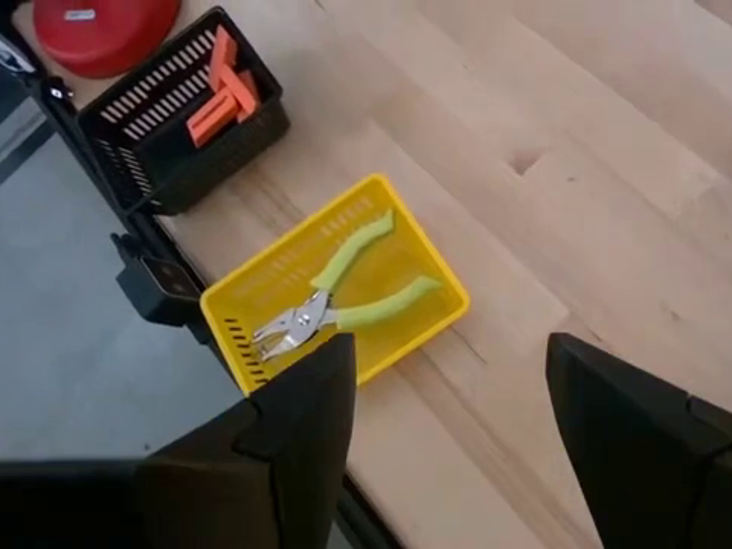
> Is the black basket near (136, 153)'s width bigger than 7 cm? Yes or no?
Yes.
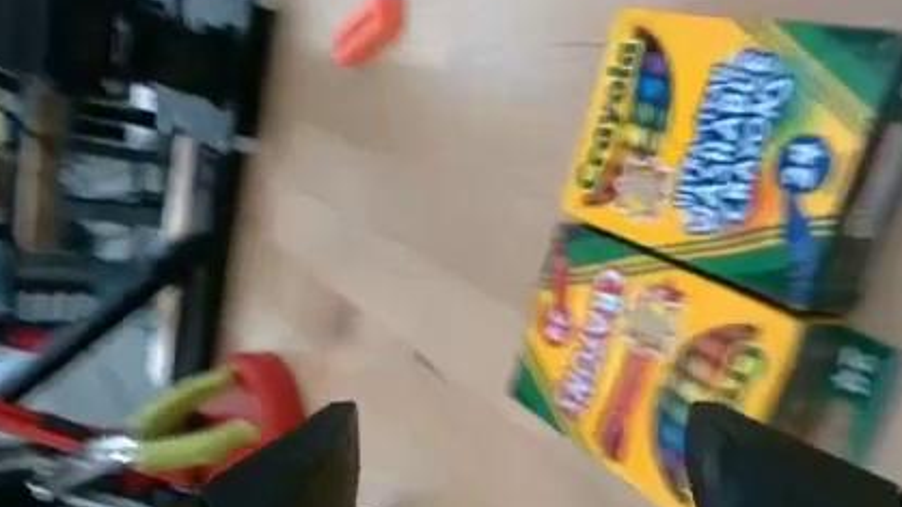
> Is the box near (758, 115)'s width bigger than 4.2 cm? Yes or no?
Yes.
